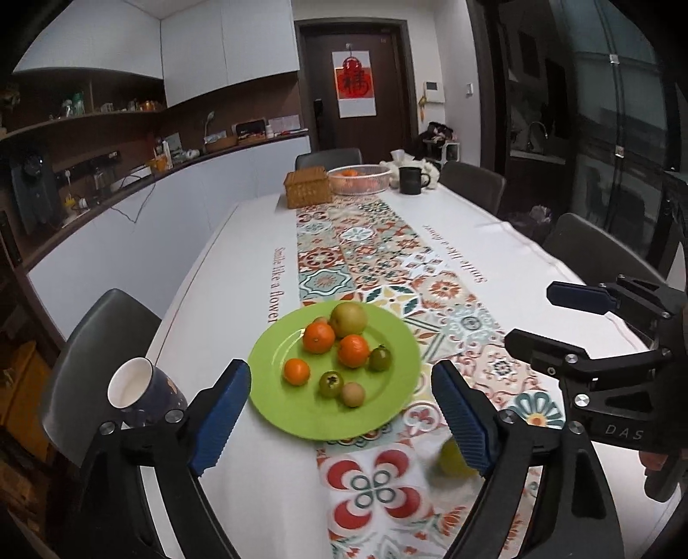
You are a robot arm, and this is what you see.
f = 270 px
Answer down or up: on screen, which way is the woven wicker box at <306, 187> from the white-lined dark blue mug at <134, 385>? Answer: up
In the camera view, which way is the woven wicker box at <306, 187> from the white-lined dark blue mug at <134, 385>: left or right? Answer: right
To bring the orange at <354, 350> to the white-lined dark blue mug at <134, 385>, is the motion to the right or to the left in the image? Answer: left
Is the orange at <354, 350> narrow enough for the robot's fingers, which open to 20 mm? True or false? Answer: false
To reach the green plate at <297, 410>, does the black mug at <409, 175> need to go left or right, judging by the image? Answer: left
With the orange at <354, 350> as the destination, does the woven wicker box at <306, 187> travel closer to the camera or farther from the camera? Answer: closer
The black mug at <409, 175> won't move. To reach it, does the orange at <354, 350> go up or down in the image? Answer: up
